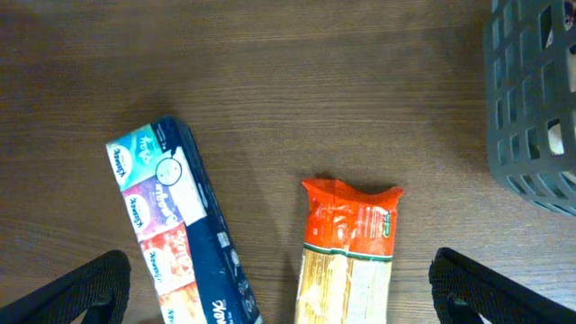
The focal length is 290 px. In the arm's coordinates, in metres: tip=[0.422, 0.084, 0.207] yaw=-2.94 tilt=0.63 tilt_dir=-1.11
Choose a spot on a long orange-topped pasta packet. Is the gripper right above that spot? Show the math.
Long orange-topped pasta packet: pixel (351, 230)
Where the gripper would land: (322, 227)
Error right in the picture ≈ 0.027 m
Error up in the picture ≈ -0.002 m
Picture right, in the arm's axes = (cos(yaw), sin(yaw)) = (cos(-2.94), sin(-2.94)) = (-0.980, -0.200)
Picture up, in the arm's axes = (-sin(yaw), cos(yaw)) = (0.200, -0.980)
Move = error right × picture right + error up × picture up = 0.027 × (-0.980, -0.200) + (-0.002) × (0.200, -0.980) = (-0.027, -0.003) m
Target = tip + move = (0.422, 0.084) + (-0.027, -0.003) = (0.395, 0.081) m
Distance to move = √((-0.027)² + (-0.003)²) = 0.027 m
Lined up (within 0.02 m)? 0.027 ≥ 0.02, so no
